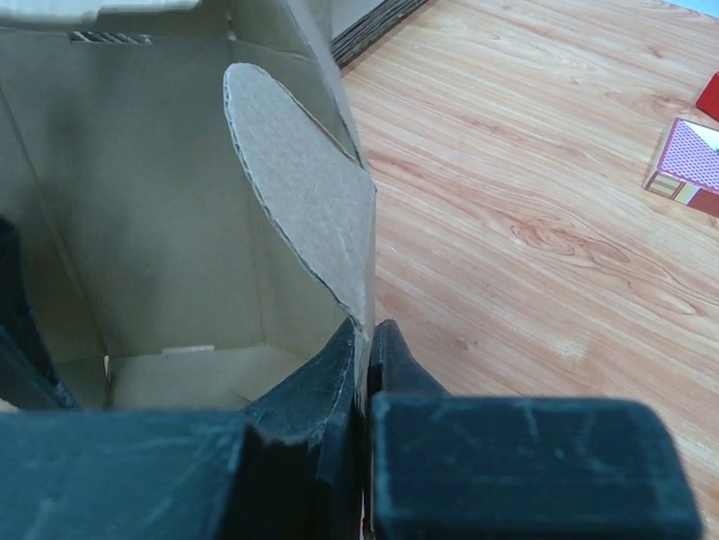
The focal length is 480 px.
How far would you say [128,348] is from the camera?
0.293 metres

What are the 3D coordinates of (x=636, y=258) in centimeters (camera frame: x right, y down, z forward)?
(19.2, -0.8, 32.0)

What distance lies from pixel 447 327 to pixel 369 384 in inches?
8.53

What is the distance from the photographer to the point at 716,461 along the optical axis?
251 mm

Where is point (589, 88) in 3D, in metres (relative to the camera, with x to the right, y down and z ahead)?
(0.203, -0.160, 0.409)

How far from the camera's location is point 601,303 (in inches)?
12.00

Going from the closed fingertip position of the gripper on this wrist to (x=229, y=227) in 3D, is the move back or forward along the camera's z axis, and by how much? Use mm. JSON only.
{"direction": "forward", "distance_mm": 104}

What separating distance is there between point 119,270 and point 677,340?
12.99 inches

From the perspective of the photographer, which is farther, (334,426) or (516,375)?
(516,375)

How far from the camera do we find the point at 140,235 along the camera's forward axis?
9.90 inches

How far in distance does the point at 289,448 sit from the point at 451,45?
0.476m

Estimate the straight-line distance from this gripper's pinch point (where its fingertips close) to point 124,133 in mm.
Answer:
147

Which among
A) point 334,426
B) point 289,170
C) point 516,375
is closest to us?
point 334,426

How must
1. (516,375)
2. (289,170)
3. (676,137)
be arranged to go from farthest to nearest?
(676,137) > (516,375) > (289,170)

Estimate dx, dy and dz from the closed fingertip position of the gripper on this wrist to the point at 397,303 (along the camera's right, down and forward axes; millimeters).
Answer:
(21, 4, 166)

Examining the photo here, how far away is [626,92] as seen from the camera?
404 mm

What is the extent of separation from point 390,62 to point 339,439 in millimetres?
434

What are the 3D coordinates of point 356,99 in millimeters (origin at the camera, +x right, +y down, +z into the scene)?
(-2, -148, 417)

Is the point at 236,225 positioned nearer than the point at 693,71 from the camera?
Yes

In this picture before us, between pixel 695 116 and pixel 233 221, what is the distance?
1.272 ft

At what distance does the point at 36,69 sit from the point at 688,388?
0.362 meters

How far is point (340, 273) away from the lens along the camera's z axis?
11.2 cm

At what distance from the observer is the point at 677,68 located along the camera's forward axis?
0.418m

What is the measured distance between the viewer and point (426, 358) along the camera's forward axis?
0.294 meters

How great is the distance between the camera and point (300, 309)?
0.889ft

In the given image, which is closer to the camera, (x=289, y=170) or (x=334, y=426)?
(x=334, y=426)

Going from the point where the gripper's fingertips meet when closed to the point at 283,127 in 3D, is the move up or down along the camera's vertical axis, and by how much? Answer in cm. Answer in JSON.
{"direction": "up", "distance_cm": 5.2}
